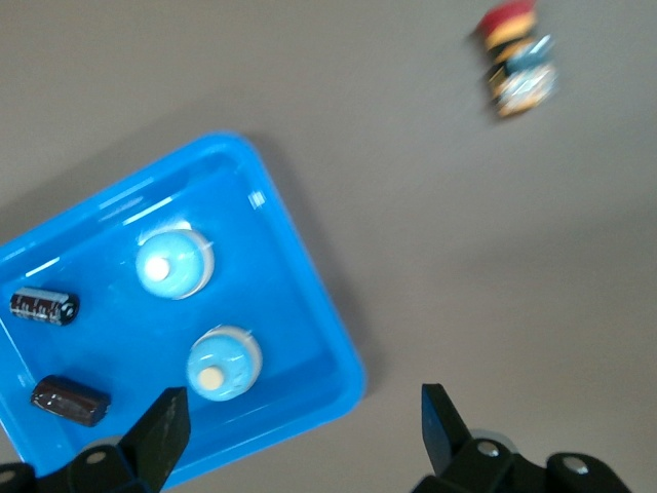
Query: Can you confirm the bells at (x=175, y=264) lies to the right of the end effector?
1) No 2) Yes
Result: 1
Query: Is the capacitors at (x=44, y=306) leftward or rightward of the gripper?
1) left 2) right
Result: 1
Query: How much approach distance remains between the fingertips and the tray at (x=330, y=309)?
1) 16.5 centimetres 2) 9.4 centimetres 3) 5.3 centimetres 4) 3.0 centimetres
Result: 1
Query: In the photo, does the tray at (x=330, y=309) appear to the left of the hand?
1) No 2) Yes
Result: 1
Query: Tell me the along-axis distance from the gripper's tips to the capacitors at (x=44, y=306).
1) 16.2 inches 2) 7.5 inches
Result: 2
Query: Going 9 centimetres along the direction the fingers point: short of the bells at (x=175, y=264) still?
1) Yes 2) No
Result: 1
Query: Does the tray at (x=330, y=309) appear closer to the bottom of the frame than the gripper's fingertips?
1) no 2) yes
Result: 1
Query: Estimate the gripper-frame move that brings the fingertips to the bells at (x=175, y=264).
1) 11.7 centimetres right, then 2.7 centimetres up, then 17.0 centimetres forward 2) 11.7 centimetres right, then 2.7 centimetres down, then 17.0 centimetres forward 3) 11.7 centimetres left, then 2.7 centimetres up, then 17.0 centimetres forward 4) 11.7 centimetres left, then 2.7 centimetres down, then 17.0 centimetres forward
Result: 3
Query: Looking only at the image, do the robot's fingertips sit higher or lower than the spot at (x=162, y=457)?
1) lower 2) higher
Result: 2
